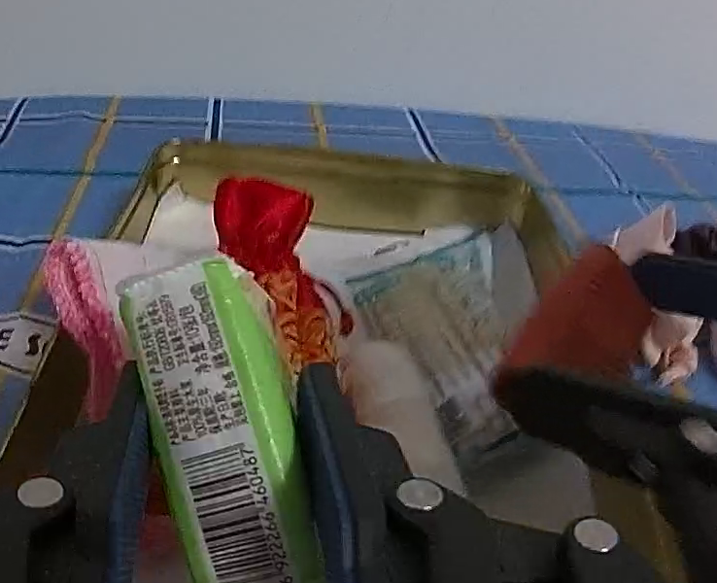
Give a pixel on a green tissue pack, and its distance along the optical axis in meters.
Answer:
(226, 441), 0.098 meters

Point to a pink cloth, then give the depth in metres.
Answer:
[81,295], 0.170 metres

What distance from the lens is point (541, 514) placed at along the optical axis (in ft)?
0.662

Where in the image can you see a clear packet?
(430, 315)

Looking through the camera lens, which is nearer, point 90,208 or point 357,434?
point 357,434

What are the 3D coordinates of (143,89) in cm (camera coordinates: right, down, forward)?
(-16.9, -16.1, 43.8)

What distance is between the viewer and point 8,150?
13.91 inches

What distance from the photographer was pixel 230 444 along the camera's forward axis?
3.85 inches

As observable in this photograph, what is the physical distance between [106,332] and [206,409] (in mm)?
83

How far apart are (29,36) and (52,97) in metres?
0.057

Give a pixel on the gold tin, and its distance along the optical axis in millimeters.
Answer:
(343, 169), 308 millimeters

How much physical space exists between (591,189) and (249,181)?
31.0 centimetres

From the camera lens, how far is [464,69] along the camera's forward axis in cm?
47.1

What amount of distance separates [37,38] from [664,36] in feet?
1.813

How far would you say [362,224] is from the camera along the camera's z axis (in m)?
0.321

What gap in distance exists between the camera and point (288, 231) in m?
0.189

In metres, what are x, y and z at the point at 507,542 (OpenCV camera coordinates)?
(0.023, 0.037, 0.082)

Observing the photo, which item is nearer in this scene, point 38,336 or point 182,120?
point 38,336

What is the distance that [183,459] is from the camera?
3.83 inches

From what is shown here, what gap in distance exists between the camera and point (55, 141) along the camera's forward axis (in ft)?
1.216
